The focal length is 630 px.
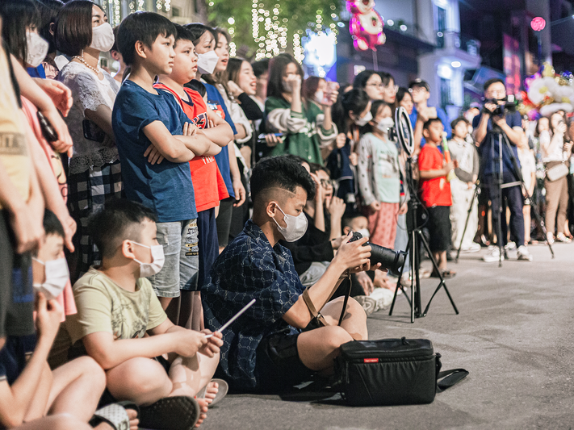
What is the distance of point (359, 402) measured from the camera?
2593 mm

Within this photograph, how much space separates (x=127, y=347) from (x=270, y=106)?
10.4 feet

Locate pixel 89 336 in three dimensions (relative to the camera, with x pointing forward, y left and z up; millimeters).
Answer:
(2240, 700, -428)

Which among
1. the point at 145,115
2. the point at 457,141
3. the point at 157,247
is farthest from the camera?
the point at 457,141

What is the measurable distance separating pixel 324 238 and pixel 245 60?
167 cm

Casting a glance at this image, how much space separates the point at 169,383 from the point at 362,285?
254cm

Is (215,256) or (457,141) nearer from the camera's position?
(215,256)

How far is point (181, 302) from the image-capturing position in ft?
10.7

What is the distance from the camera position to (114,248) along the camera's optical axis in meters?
2.43

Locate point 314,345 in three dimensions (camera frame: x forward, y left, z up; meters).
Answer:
(2.71, -0.12, -0.56)

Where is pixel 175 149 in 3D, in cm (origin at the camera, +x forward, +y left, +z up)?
(289, 51, 30)

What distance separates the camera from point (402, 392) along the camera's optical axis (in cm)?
257

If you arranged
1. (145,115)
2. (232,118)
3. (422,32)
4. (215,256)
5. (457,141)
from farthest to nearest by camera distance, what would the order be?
(422,32) → (457,141) → (232,118) → (215,256) → (145,115)

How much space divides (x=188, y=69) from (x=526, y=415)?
7.47 ft

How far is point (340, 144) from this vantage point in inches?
226

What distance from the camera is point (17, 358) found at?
2.01 meters

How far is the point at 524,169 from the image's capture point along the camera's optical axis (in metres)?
8.40

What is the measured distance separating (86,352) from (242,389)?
81 cm

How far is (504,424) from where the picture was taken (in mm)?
2348

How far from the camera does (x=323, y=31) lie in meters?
15.1

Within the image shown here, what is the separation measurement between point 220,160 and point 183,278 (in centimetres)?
89

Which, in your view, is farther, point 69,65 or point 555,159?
point 555,159

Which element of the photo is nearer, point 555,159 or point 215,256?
point 215,256
